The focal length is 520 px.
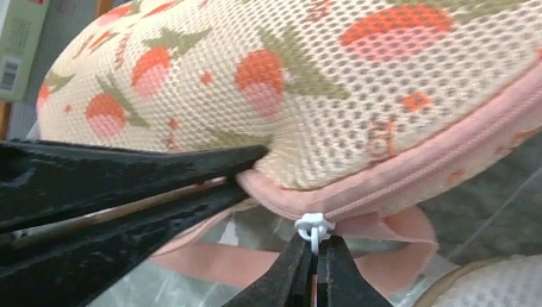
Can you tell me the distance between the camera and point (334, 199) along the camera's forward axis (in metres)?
0.127

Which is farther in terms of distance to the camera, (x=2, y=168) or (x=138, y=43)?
(x=138, y=43)

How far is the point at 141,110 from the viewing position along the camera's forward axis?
0.621ft

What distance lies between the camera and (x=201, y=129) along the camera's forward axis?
16.9 cm

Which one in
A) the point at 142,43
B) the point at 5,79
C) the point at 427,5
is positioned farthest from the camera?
the point at 5,79

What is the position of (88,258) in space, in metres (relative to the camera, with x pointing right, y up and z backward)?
(-0.039, -0.023, -0.118)

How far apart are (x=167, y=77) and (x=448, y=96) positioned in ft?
0.337

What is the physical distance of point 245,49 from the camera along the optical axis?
0.547 feet

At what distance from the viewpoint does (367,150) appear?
0.125 metres

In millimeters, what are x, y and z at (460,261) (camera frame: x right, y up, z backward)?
(79, -45, -206)

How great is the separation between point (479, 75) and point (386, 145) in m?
0.027

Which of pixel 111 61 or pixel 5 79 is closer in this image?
pixel 111 61

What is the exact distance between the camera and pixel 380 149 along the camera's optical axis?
4.84 inches

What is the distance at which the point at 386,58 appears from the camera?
0.132 metres

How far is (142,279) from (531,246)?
0.266 metres

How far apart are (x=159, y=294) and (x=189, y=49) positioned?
216mm

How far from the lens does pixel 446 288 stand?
0.182m

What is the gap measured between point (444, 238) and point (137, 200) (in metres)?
0.137

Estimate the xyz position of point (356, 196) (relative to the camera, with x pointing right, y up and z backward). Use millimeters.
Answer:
(21, -11, -126)

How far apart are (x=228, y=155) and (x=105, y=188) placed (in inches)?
1.46

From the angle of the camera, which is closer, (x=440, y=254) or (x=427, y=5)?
(x=427, y=5)

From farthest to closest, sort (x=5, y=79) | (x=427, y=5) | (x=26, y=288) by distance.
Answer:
(x=5, y=79) → (x=427, y=5) → (x=26, y=288)

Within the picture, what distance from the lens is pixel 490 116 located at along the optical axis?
11.1cm
